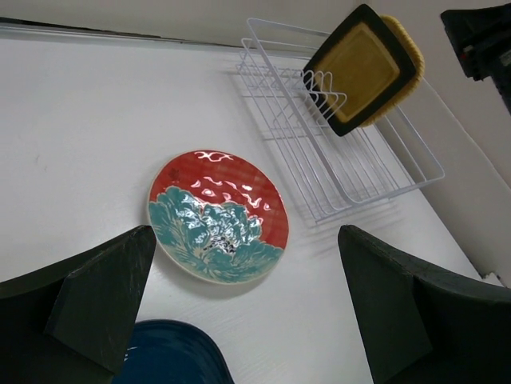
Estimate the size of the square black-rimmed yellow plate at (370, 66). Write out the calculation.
Actual span ≈ 19.8 cm
Edge pixels: (316, 104), (394, 35)
Apparent span = √((394 − 316)² + (104 − 35)²) = 104 px
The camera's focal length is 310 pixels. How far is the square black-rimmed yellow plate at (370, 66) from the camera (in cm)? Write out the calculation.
Depth = focal length × actual span / apparent span = 310 × 19.8 / 104 = 59.0 cm
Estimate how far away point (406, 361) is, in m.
0.09
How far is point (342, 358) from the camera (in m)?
0.45
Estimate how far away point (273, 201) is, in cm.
50.6
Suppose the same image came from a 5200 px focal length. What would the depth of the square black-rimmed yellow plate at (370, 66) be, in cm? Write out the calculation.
Depth = focal length × actual span / apparent span = 5200 × 19.8 / 104 = 990.0 cm
